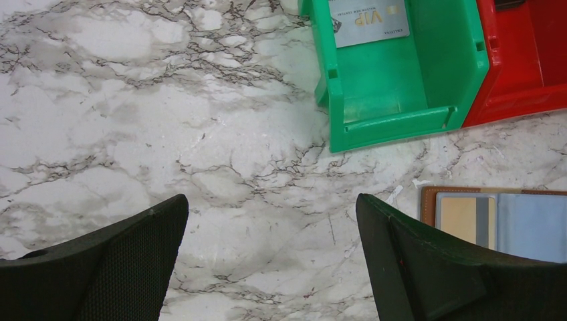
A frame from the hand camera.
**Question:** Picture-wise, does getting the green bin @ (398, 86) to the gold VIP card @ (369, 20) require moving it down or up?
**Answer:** Up.

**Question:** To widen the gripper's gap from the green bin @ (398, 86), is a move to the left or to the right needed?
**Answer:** Left.

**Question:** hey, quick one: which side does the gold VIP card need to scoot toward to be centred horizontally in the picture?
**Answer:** Left.

